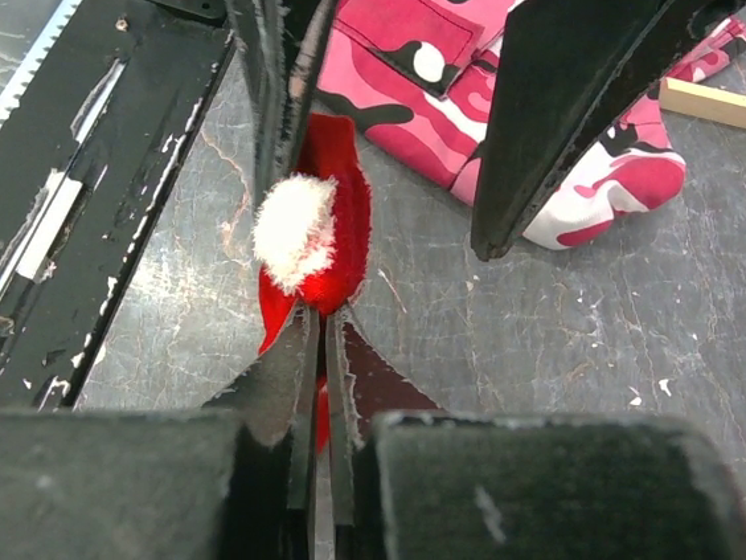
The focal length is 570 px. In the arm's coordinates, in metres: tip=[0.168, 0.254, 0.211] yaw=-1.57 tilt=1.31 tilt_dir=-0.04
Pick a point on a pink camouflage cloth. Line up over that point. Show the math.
Pink camouflage cloth: pixel (409, 70)
Going straight down, the gripper lands at: (324, 308)
Error right in the picture ≈ 0.085 m
Error up in the picture ≈ 0.234 m
Picture right, in the arm's axes = (cos(yaw), sin(yaw)) = (cos(-1.57), sin(-1.57)) = (0.001, -1.000)
Picture up, in the arm's axes = (-sin(yaw), cos(yaw)) = (1.000, 0.001)
Move = error right * picture right + error up * picture up = 0.085 * (0.001, -1.000) + 0.234 * (1.000, 0.001) = (0.234, -0.085) m
Goal = tip + move = (0.168, 0.254) + (0.234, -0.085) = (0.402, 0.169) m
Length of the move = sqrt(0.234^2 + (-0.085)^2) = 0.249 m
Lined up before moving (within 0.02 m)? 0.249 >= 0.02, so no
